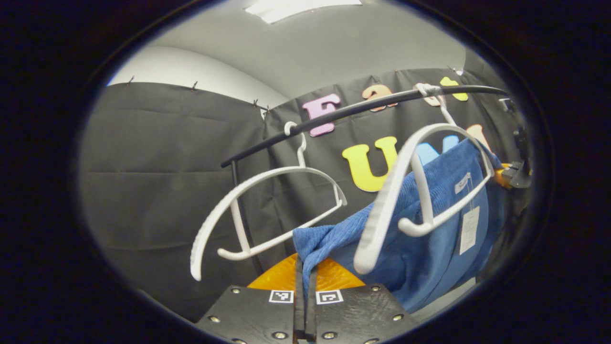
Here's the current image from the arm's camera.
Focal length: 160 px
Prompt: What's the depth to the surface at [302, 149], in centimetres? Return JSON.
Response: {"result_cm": 26.6}

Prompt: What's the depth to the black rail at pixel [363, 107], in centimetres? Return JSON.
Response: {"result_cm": 19.6}

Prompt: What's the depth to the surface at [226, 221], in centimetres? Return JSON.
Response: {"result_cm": 64.8}

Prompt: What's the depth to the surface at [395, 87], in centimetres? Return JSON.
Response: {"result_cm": 75.2}

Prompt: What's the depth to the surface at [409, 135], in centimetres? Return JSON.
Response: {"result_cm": 67.1}

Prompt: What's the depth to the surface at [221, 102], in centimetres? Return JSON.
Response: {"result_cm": 87.2}

